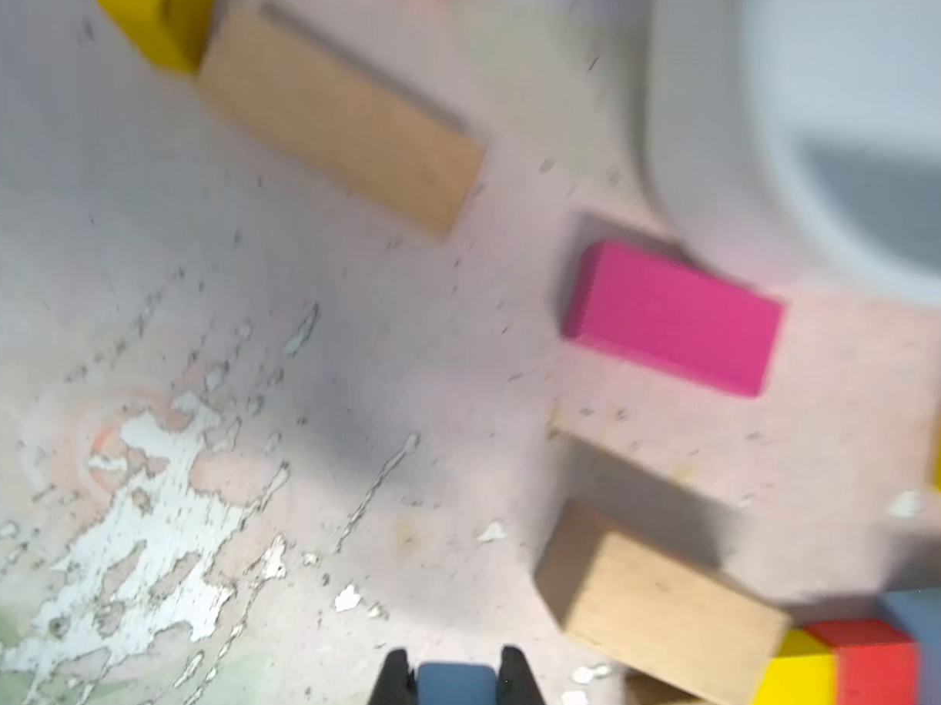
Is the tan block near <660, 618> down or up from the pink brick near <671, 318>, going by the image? Down.
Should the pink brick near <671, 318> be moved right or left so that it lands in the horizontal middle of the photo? Left.
